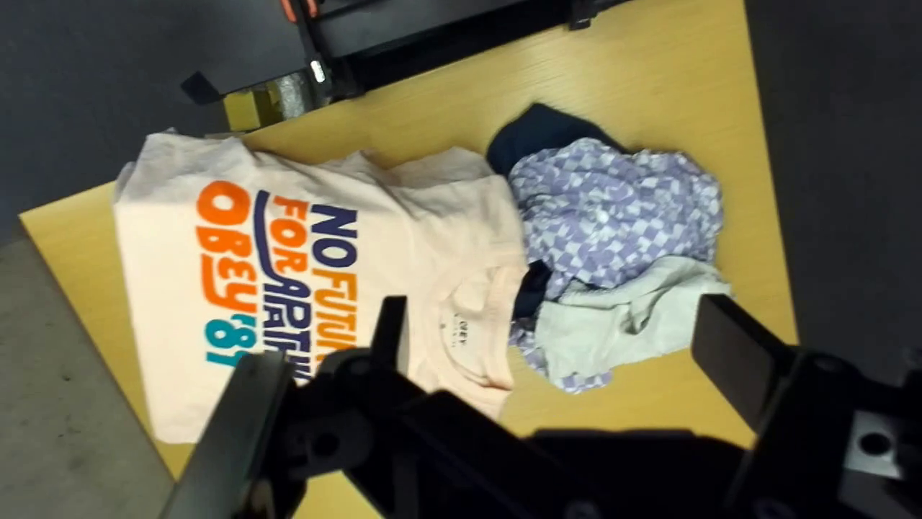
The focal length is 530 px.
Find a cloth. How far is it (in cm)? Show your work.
Position in the image: (270, 244)
Endpoints: (127, 291), (524, 259)
Apparent size = √((524 − 127)² + (291 − 259)²) = 398 px
Real size ≈ 39.5 cm
Depth = focal length × real size ÷ apparent size = 530 × 39.5 ÷ 398 = 52.6 cm
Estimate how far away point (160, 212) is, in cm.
49.8
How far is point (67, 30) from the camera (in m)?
1.319
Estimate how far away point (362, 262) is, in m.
0.514
